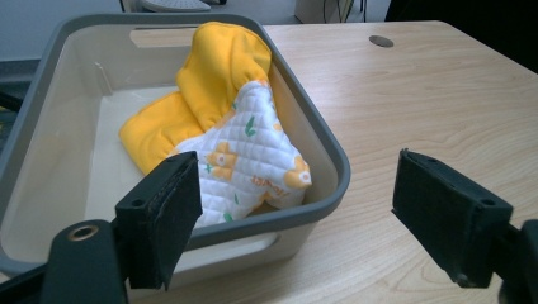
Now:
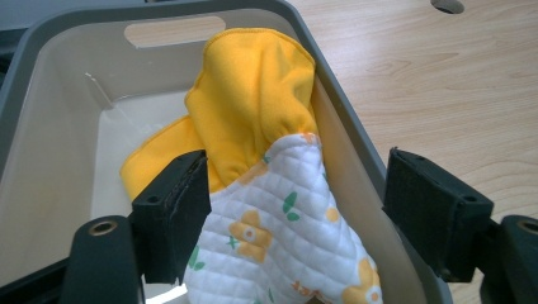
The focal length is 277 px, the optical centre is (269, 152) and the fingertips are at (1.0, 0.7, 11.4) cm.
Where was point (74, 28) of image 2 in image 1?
[92, 26]
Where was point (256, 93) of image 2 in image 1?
[229, 60]
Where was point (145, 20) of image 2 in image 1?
[146, 26]
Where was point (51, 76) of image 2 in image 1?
[72, 58]
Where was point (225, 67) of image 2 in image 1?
[208, 45]
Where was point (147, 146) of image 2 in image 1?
[143, 112]
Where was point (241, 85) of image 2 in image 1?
[219, 55]
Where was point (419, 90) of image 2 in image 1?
[358, 93]
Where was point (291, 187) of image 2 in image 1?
[250, 115]
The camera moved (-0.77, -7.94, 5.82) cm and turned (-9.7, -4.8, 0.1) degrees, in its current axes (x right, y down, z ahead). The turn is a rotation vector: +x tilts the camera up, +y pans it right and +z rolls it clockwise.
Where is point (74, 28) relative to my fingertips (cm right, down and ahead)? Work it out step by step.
Match in image 1: (92, 26)
Lens distortion: small
Corrected for the turn = (92, 26) rotated by (9.7, 4.8, -0.1) degrees = (108, -27)
Disparity in y = -27 − 28 = -55 px
Pixels from centre = -27 − 152 = -179 px
Depth = (focal length × move down − pixels from centre × move ahead) / disparity = (277 × (-7.94) − (-179) × 5.82) / (-55) = (-2199.38 − (-1041.78)) / (-55) = -1157.6 / (-55) = 21.0 cm
Right of the camera ≈ -15.0 cm
Down from the camera ≈ -9.6 cm
From the fingertips = (right, down, depth) − fingertips = (-15.0, -9.6, 21.0) − (1.0, 0.7, 11.4) = (-16.0, -10.3, 9.6) cm
Would closing now pinch that exact spot? no
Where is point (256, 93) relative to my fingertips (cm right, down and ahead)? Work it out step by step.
Match in image 1: (229, 60)
Lens distortion: small
Corrected for the turn = (229, 60) rotated by (9.7, 4.8, -0.1) degrees = (250, 5)
Disparity in y = 5 − 93 = -88 px
Pixels from centre = 5 − 152 = -147 px
Depth = (focal length × move down − pixels from centre × move ahead) / disparity = (277 × (-7.94) − (-147) × 5.82) / (-88) = (-2199.38 − (-855.54)) / (-88) = -1343.84 / (-88) = 15.3 cm
Right of the camera = (x − centre x) × depth / focal length = (256 − 269) × 15.3 / 277 = -0.7 cm
Down from the camera = (y − centre y) × depth / focal length = (93 − 152) × 15.3 / 277 = -3.3 cm
From the fingertips = (right, down, depth) − fingertips = (-0.7, -3.3, 15.3) − (1.0, 0.7, 11.4) = (-1.7, -4.0, 3.9) cm
Would closing now pinch that exact spot? no
